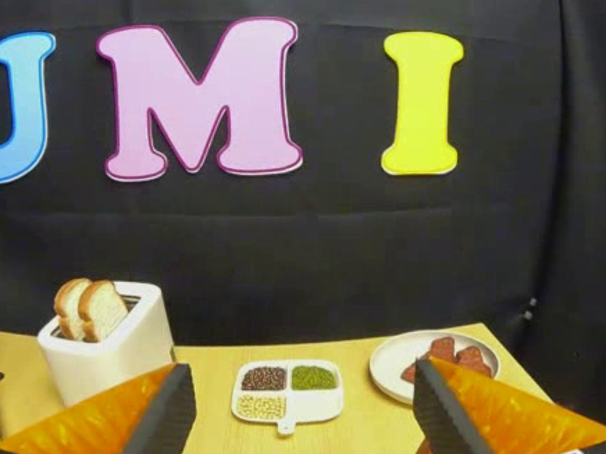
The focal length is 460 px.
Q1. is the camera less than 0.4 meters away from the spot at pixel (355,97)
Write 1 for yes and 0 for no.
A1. 0

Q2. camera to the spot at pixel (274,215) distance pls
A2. 0.805 meters

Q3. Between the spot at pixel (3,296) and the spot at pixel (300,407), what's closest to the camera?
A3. the spot at pixel (300,407)

